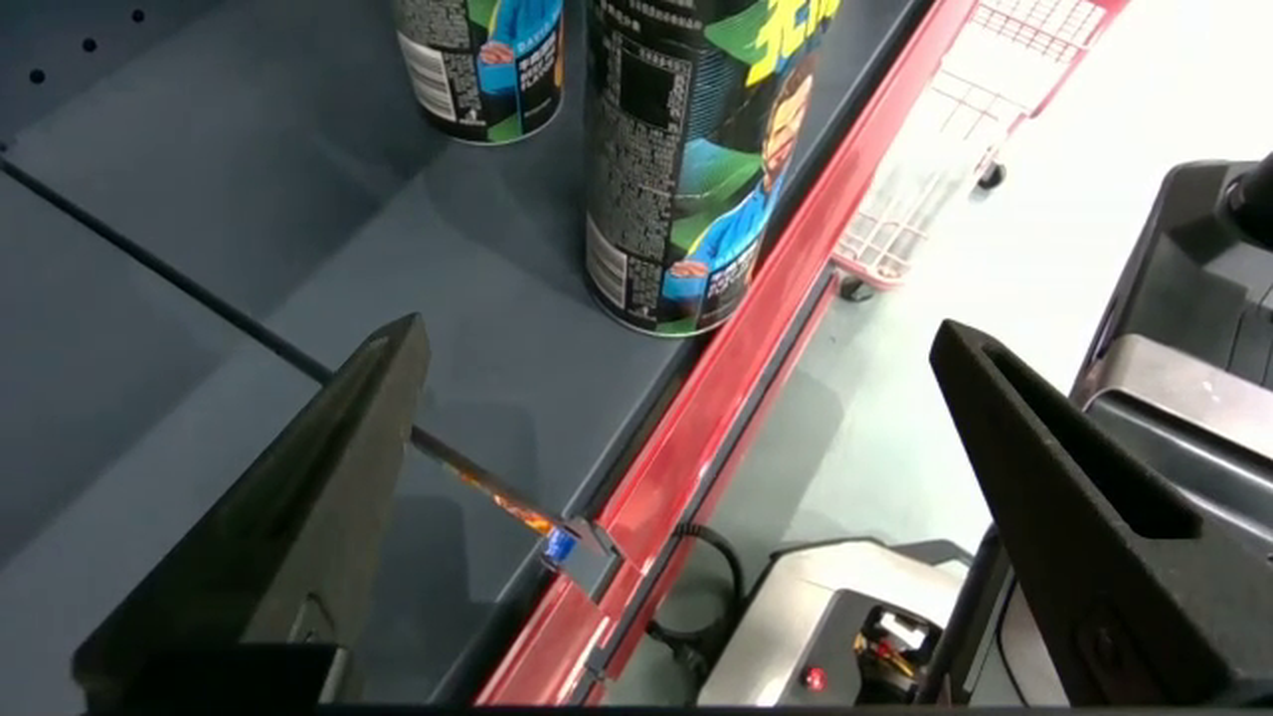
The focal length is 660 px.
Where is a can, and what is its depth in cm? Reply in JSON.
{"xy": [484, 46], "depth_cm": 25.6}
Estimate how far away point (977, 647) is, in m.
0.375
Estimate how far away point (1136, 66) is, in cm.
173.2
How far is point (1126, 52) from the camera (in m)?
1.749
